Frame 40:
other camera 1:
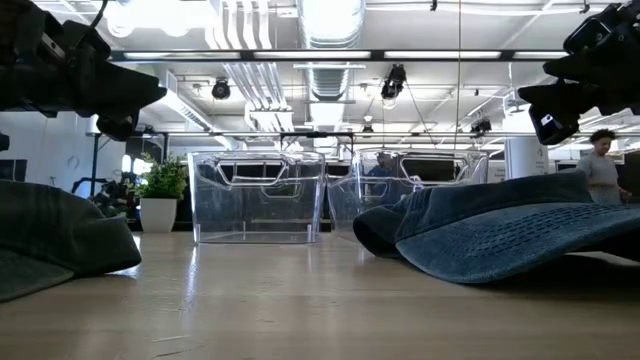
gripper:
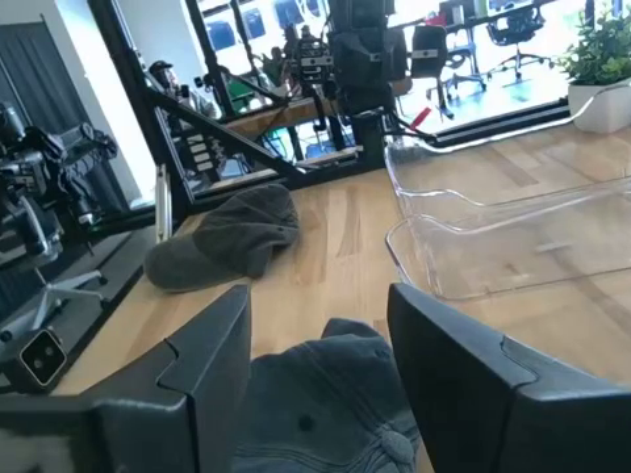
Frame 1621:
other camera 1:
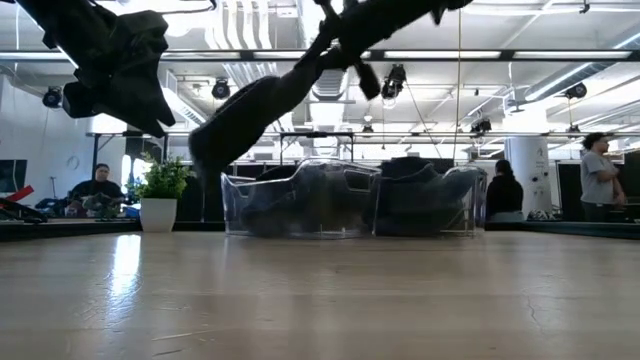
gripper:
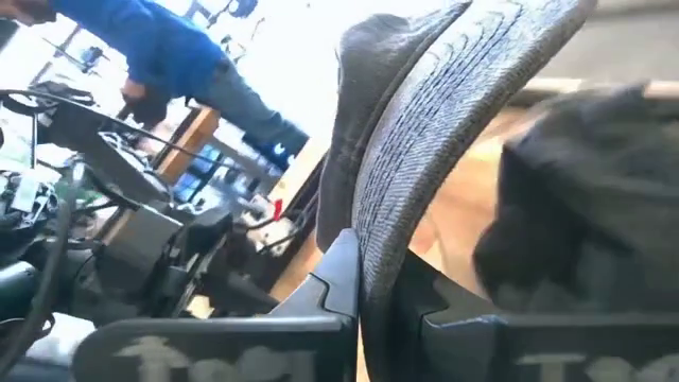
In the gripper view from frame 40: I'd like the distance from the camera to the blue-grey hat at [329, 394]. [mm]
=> 254
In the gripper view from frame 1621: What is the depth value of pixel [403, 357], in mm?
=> 72
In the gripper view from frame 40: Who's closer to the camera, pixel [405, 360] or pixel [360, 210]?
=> pixel [405, 360]
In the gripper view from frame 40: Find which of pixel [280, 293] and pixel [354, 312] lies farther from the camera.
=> pixel [280, 293]
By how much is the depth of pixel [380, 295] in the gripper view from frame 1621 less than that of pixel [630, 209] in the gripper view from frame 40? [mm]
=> 352
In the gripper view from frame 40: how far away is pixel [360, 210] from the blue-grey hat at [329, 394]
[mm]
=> 367
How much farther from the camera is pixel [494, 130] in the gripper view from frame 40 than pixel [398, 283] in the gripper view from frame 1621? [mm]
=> 656
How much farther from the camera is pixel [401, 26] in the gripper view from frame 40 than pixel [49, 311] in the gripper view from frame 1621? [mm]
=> 316
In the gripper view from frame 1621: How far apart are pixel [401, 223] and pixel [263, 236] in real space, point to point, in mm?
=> 504
